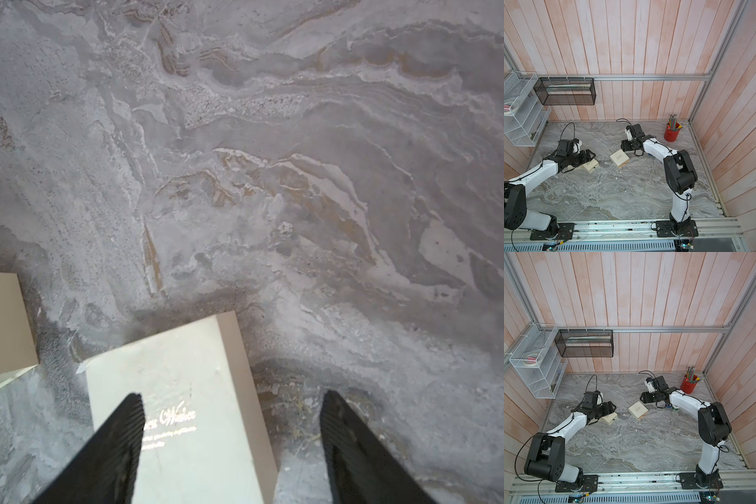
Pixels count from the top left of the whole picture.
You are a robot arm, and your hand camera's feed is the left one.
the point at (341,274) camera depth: 18 cm.
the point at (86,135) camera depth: 24 cm.
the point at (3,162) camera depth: 26 cm.
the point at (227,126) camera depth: 21 cm.
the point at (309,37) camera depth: 20 cm.
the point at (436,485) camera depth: 15 cm.
